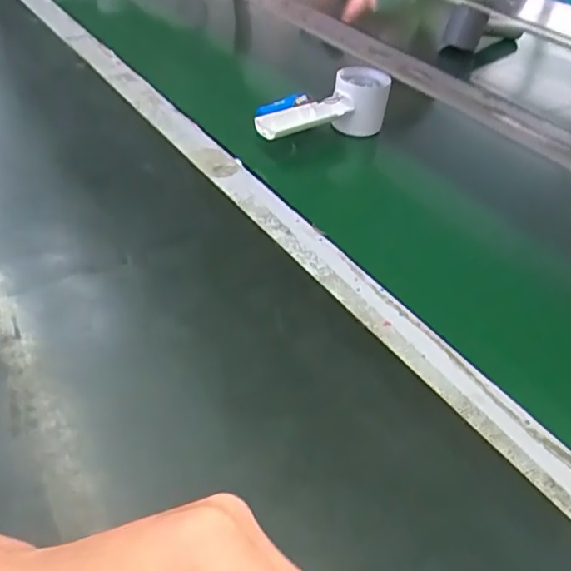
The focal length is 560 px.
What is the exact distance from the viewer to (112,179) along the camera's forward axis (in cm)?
48.9

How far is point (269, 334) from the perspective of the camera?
0.373 meters

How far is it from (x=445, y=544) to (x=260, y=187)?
33.3cm

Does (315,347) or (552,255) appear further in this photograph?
(552,255)

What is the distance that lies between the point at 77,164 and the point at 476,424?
409 mm

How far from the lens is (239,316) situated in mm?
382

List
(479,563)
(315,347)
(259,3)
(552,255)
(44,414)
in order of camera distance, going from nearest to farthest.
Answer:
(479,563) < (44,414) < (315,347) < (552,255) < (259,3)

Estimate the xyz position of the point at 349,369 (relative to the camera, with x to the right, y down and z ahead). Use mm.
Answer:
(41, 53, 357)

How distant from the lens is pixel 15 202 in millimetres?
478

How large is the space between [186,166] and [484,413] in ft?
1.103

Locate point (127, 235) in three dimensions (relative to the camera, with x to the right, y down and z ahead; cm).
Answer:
(-12.2, -3.8, 43.3)

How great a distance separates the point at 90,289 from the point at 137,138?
0.204 meters

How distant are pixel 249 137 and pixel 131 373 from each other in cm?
102.7

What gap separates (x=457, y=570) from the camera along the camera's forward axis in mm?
265

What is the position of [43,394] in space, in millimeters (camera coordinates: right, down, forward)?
(-139, 63, 323)

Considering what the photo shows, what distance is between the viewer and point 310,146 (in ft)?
2.016

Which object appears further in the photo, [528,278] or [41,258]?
[528,278]

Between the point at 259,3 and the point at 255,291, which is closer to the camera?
the point at 255,291

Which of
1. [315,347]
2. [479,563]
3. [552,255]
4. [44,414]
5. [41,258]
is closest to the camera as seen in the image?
[479,563]

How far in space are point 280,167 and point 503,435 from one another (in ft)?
1.265

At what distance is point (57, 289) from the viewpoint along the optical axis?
0.391 meters

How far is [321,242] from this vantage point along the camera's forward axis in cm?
45.6

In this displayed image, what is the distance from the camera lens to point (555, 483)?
0.306m
